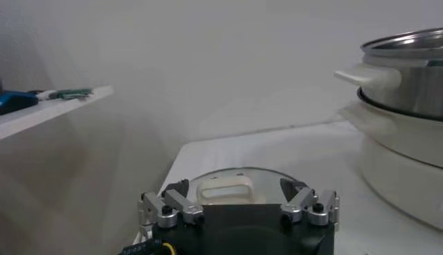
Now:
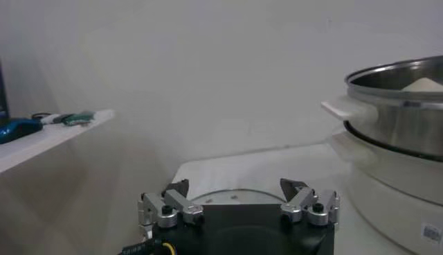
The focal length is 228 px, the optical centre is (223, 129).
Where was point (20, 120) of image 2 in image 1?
[13, 93]
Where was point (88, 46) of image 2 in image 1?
[85, 19]
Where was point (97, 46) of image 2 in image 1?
[94, 20]
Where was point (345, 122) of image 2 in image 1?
[359, 93]
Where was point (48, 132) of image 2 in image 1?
[43, 105]
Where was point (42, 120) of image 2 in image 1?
[37, 96]
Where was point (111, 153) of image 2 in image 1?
[111, 134]
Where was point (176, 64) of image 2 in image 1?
[177, 39]
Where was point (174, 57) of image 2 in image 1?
[176, 31]
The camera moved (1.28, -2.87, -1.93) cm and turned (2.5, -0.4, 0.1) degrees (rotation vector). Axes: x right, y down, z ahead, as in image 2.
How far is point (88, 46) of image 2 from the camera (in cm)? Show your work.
In image 1: (85, 19)
Lens distortion: small
Corrected for the turn = (85, 19) rotated by (-2.5, 0.4, -0.1) degrees = (90, 32)
Disparity in y = 32 - 46 = -14 px
Pixels from centre = 32 - 129 = -97 px
Depth = (focal length * move down - pixels from centre * move ahead) / disparity = (228 * (-2.87) - (-97) * (-1.93)) / (-14) = (-654.36 - 187.21) / (-14) = -841.57 / (-14) = 60.1 cm
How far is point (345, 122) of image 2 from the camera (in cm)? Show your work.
In image 1: (359, 93)
Lens distortion: small
Corrected for the turn = (359, 93) rotated by (-2.5, 0.4, -0.1) degrees = (360, 103)
Disparity in y = 103 - 122 = -19 px
Pixels from centre = 103 - 129 = -26 px
Depth = (focal length * move down - pixels from centre * move ahead) / disparity = (228 * (-2.87) - (-26) * (-1.93)) / (-19) = (-654.36 - 50.18) / (-19) = -704.54 / (-19) = 37.1 cm
